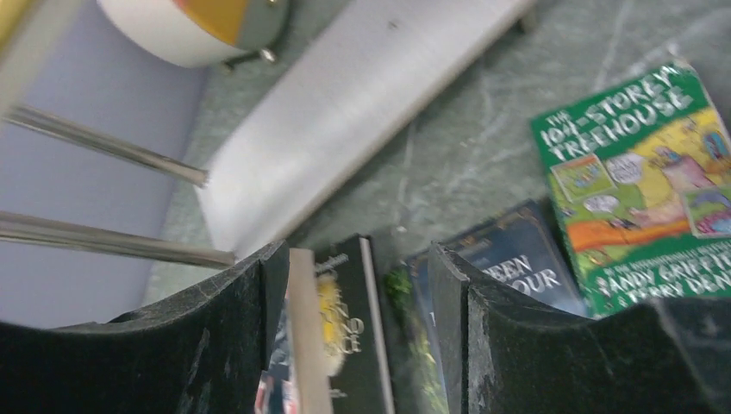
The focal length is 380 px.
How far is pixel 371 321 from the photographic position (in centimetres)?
37.7

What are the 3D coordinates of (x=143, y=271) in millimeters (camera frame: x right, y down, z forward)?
(-440, 127, 713)

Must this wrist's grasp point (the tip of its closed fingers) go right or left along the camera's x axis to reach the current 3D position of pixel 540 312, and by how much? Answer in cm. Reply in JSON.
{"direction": "right", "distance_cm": 4.1}

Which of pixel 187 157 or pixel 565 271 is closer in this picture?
pixel 565 271

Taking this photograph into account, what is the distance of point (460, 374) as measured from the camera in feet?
0.320

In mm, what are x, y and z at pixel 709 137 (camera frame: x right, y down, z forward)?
(263, -53, 288)

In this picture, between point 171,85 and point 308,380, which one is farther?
point 171,85

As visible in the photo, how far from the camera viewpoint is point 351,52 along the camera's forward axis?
0.474 m

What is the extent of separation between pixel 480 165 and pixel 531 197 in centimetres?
6.6

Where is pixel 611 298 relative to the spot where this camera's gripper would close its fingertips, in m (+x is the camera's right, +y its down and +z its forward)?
(0.182, 0.050, 0.124)

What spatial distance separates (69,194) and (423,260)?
60.3cm

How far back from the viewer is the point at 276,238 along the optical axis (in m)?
0.464

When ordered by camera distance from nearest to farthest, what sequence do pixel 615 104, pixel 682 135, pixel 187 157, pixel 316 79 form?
pixel 682 135, pixel 615 104, pixel 316 79, pixel 187 157

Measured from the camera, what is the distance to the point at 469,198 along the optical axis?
41.0cm

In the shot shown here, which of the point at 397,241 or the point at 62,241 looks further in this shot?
the point at 397,241

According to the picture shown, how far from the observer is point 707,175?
0.283 m

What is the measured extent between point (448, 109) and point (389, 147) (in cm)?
8.8

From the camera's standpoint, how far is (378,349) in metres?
0.366

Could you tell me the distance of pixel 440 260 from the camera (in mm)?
123

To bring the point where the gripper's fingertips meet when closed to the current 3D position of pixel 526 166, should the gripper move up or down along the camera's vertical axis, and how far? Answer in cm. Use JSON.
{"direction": "up", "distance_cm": 5.9}

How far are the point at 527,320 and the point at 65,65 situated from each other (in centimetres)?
78.4

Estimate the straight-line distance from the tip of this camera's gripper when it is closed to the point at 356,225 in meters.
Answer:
0.331

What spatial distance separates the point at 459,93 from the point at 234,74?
47.4 centimetres

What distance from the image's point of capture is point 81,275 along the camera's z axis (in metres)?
0.632

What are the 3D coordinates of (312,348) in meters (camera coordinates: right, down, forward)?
(-0.066, 0.157, 0.409)

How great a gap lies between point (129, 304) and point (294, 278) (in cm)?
46.3

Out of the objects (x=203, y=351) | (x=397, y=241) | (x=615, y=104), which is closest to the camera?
(x=203, y=351)
